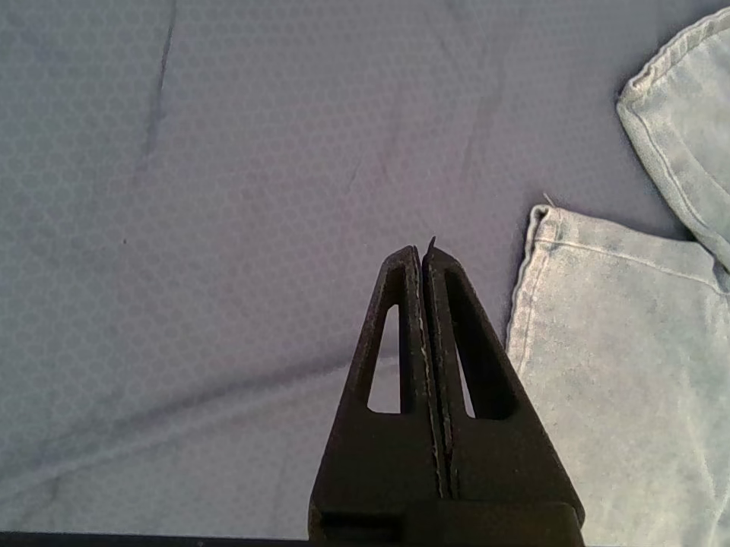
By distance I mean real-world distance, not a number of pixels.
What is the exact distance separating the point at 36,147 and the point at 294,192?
0.391ft

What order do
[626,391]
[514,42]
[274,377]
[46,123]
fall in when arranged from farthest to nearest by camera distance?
[626,391]
[514,42]
[274,377]
[46,123]

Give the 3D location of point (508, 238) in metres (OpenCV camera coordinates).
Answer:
(0.093, -0.023, 0.320)

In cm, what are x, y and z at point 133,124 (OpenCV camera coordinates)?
(-11.0, -7.1, 23.9)

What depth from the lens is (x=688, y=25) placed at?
1.225 feet

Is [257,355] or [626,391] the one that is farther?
[626,391]

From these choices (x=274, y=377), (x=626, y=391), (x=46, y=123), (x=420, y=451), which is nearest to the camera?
(x=420, y=451)

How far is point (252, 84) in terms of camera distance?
25.6 cm

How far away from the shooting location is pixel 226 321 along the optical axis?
0.851 ft

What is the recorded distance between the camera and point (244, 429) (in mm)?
267

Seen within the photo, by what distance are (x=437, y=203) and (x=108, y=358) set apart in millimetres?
196

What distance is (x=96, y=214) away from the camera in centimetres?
23.6

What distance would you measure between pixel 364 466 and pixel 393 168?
0.233 metres

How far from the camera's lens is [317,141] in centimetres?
27.0

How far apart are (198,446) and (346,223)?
142 mm

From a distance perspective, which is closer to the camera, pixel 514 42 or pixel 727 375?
pixel 514 42

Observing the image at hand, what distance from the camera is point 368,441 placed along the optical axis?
7.7 centimetres

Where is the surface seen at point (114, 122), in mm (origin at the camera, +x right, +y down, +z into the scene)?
(-118, -71, 236)

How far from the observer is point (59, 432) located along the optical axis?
0.235m

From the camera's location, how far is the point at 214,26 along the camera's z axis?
0.248 m

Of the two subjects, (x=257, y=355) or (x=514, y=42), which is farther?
(x=514, y=42)

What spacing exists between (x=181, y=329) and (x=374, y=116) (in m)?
0.155

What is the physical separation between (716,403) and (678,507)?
0.092 meters
